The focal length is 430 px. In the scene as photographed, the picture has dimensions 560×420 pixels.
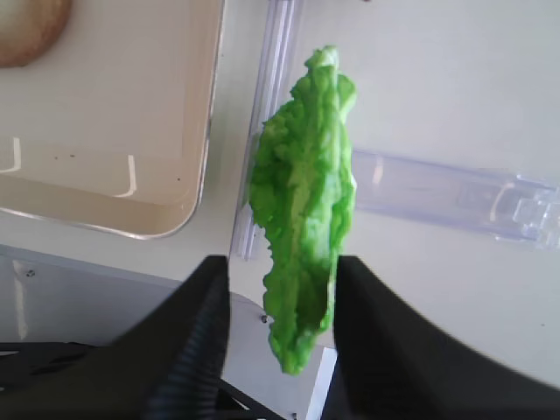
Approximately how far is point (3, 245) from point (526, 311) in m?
0.320

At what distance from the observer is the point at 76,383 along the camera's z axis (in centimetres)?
6.1

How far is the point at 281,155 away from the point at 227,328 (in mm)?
112

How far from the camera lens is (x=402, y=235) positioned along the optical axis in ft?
0.805

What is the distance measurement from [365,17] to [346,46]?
0.016 meters

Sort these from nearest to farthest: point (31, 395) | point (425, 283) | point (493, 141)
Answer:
1. point (31, 395)
2. point (493, 141)
3. point (425, 283)

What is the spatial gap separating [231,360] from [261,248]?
35.6cm

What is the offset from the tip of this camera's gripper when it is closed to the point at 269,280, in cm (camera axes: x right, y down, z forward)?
(-0.6, 1.4, 7.4)

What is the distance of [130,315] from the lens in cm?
54.6

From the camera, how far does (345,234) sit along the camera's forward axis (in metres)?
0.135

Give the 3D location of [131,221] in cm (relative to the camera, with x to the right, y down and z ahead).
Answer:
(-8.2, 1.4, 23.4)

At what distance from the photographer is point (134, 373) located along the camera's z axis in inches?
2.54

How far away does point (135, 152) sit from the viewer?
0.239m

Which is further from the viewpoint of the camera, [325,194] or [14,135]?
[14,135]

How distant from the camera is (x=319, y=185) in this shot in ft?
0.358

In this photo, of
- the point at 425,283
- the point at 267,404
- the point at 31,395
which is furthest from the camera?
the point at 267,404

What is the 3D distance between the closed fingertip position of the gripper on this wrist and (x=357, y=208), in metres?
0.128

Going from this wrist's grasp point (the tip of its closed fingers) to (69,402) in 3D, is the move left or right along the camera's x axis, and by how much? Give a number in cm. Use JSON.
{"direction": "left", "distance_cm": 2.7}

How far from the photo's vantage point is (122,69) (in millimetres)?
226

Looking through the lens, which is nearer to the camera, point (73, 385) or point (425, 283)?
point (73, 385)

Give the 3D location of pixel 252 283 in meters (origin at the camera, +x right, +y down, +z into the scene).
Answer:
(-0.018, 0.054, 0.261)

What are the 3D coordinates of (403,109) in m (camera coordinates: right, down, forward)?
(0.063, -0.045, 0.223)

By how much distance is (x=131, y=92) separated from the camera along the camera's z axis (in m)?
0.229

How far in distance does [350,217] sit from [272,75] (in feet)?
0.371

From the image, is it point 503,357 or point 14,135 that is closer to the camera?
point 14,135

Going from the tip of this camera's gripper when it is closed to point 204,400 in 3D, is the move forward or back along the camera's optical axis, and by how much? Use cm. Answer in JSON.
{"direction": "back", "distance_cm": 3.0}

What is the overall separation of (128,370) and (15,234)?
24.2 cm
